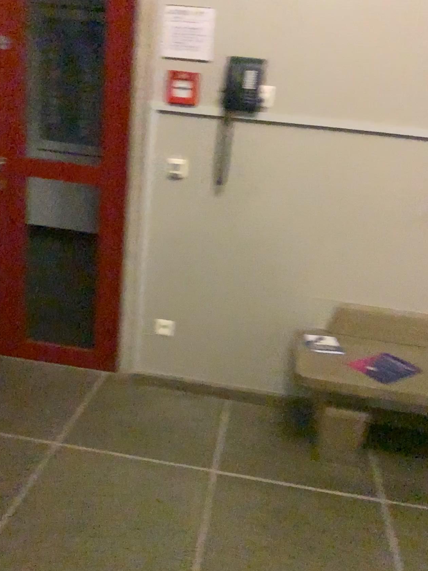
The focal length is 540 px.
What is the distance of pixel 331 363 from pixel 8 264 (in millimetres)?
1691

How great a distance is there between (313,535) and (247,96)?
178 centimetres

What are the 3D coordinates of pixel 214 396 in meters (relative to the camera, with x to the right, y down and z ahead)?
(0.00, 0.58, 2.82)

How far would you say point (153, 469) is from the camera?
2203 millimetres

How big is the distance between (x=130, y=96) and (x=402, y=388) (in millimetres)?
1725

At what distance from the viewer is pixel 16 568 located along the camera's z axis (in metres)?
1.68

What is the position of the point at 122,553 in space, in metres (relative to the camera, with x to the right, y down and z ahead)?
(-0.30, 0.89, 1.78)

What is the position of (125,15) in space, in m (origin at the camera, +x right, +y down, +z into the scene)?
(-0.39, -1.18, 2.37)

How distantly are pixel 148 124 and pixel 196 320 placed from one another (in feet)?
3.19

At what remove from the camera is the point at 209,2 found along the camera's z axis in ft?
7.55

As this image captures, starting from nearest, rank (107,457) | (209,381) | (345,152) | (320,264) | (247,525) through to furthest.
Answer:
(247,525)
(107,457)
(345,152)
(320,264)
(209,381)

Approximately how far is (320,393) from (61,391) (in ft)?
4.26

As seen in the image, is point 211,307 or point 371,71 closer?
point 371,71

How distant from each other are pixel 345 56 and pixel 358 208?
651 millimetres

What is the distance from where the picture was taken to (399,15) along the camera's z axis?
2235mm

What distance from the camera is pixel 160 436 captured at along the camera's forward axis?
2.43 m

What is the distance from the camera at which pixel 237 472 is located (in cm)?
225

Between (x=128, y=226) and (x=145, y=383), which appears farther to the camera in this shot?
(x=145, y=383)

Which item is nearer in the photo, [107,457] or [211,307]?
[107,457]

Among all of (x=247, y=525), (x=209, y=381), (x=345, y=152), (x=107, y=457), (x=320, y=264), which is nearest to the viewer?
(x=247, y=525)

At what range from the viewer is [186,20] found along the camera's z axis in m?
2.32

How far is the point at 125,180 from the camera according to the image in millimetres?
2570

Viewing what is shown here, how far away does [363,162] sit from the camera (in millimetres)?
2425
